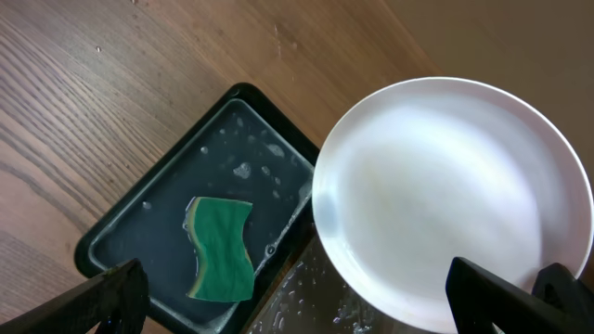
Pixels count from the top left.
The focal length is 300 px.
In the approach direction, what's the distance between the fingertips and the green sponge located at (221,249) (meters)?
~0.203 m
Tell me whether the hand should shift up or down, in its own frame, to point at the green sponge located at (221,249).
down
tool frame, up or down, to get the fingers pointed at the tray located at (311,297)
down
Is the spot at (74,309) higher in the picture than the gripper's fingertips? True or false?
false
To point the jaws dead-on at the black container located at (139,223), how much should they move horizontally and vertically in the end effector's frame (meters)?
left: 0.173 m; down: 0.128 m
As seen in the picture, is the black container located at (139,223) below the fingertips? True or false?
false
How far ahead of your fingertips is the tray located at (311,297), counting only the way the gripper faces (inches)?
~8.7 in
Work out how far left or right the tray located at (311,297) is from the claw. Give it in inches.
right: 0.8 in
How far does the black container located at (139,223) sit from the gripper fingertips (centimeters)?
~29.2 cm
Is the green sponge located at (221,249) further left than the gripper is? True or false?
true
